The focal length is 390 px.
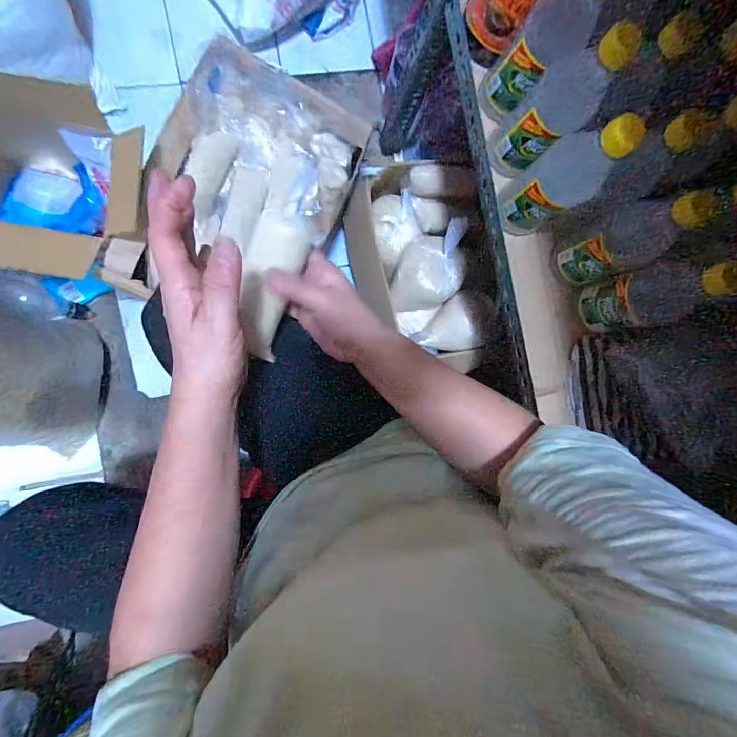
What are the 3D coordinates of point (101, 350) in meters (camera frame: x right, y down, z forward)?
(-0.519, -0.034, 0.757)

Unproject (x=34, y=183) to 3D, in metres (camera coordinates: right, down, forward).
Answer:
(-0.586, -0.325, 0.687)

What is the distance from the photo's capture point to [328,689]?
0.191 meters

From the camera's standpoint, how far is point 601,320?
450mm

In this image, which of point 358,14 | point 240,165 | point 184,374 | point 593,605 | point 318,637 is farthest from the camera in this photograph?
point 358,14

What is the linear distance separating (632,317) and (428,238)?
39.5 cm

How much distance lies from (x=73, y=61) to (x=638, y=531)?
1019 millimetres

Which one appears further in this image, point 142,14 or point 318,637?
point 142,14

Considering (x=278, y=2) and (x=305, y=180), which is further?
(x=278, y=2)

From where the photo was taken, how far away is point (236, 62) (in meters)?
0.591

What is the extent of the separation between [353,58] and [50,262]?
0.764 m

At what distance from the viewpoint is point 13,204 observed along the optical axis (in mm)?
683

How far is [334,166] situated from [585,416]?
1.740 ft

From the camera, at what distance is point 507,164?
1.494 feet

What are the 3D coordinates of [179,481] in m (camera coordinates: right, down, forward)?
(-0.133, 0.079, 0.274)

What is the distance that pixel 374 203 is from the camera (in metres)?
0.738

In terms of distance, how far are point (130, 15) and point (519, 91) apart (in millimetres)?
829

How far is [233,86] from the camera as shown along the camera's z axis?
0.614 m

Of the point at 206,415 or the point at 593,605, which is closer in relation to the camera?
the point at 593,605

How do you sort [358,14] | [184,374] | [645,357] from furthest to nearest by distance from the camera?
[358,14] → [645,357] → [184,374]

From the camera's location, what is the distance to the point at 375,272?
71.2cm

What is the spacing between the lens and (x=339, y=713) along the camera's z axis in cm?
18.1

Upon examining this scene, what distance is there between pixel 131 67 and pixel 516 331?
2.983 ft
